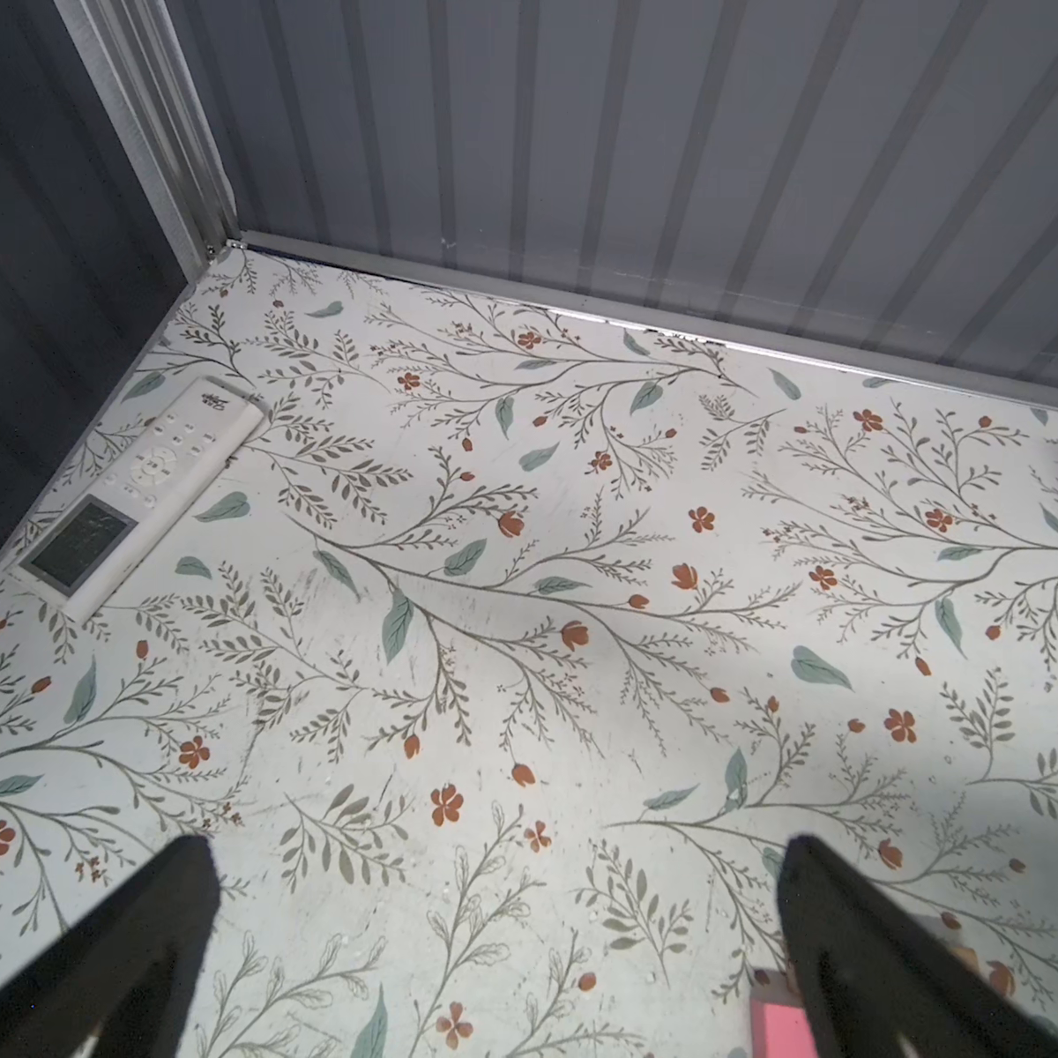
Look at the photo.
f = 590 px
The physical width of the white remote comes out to 5.3 cm.
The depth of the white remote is 35.0 cm.
